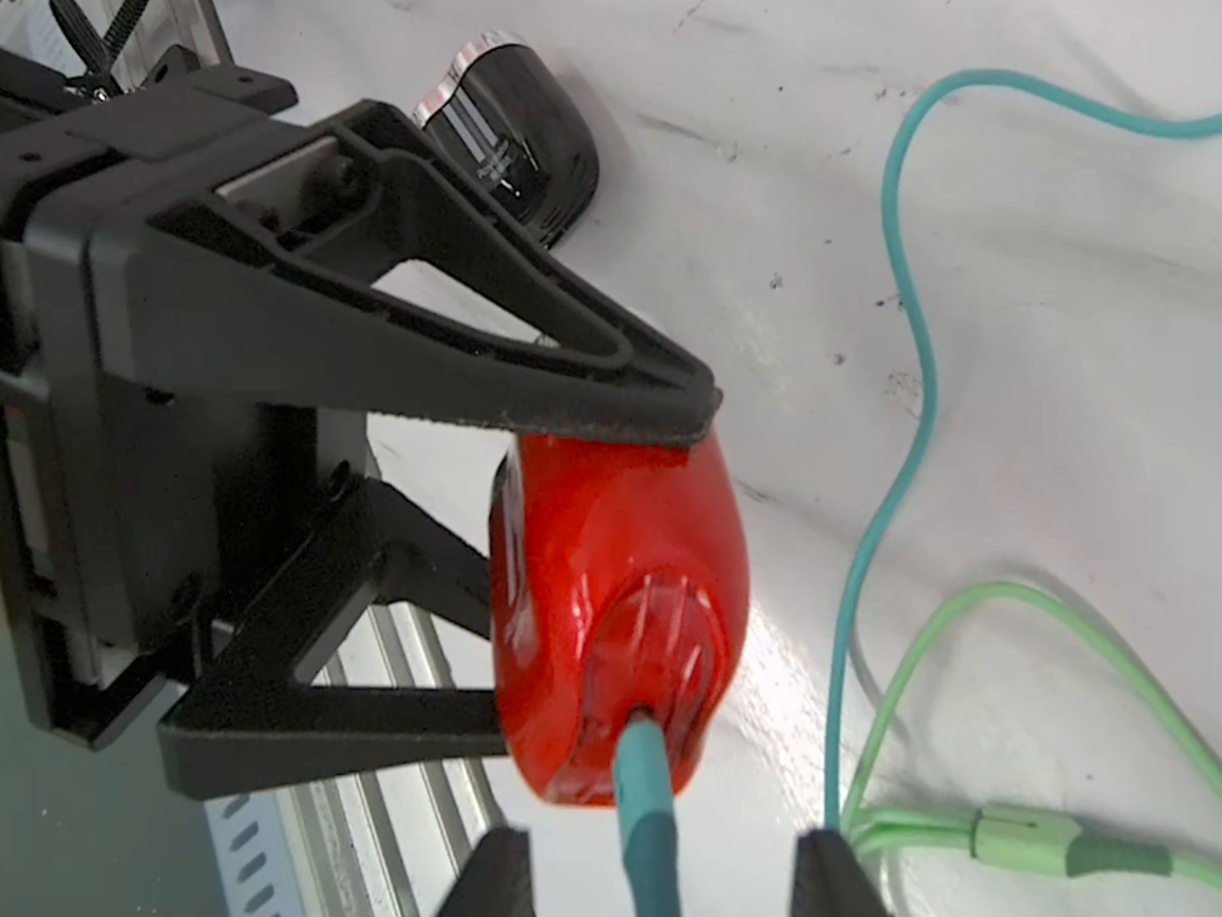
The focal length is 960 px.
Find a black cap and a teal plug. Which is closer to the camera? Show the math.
Black cap: pixel (521, 139), depth ≈ 31.5 cm
Teal plug: pixel (644, 810), depth ≈ 12.0 cm
Compare the depths: 12.0 < 31.5
Answer: teal plug
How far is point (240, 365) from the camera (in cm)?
12.7
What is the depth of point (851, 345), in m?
0.275
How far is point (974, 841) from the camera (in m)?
0.227
